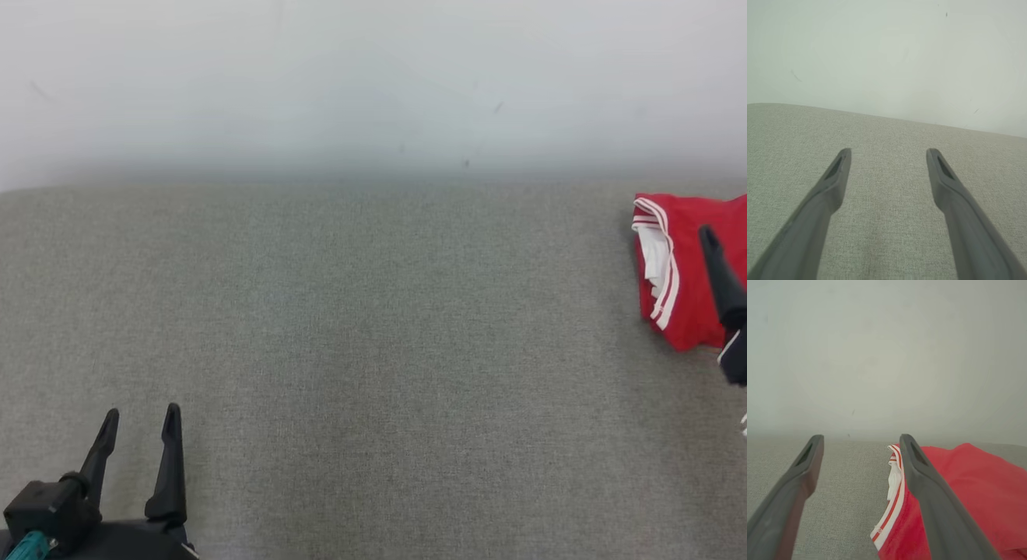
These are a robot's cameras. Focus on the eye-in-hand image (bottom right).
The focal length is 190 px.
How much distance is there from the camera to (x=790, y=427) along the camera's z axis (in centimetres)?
56.8

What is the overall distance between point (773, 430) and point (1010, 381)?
2.188ft

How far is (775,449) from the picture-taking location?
1.230ft

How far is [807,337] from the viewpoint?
42.3 centimetres

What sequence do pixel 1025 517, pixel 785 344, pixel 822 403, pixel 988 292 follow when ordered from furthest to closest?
pixel 822 403, pixel 785 344, pixel 988 292, pixel 1025 517

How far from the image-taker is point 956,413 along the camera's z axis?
50.2cm

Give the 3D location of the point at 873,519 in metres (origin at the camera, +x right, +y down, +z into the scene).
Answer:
(-0.018, 0.134, 0.255)

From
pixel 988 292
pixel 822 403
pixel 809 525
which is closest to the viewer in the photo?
pixel 809 525

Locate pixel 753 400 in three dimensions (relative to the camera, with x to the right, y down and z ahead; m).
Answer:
(-0.398, -0.056, 0.526)

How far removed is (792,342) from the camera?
430mm

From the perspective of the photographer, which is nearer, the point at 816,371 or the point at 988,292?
the point at 988,292

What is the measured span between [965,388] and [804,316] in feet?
1.311

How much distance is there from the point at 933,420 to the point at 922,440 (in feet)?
0.239

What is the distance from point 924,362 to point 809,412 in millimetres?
338

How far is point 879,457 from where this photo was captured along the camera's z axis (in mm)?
361

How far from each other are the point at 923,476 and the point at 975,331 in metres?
0.414

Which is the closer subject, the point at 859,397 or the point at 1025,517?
the point at 1025,517

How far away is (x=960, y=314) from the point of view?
385 mm

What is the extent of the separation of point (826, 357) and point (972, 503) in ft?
1.344

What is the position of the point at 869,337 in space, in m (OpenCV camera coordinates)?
(-0.039, -0.181, 0.416)

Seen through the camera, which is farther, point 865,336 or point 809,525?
point 865,336

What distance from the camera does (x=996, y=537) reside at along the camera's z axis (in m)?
0.175

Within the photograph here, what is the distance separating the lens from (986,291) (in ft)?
1.191
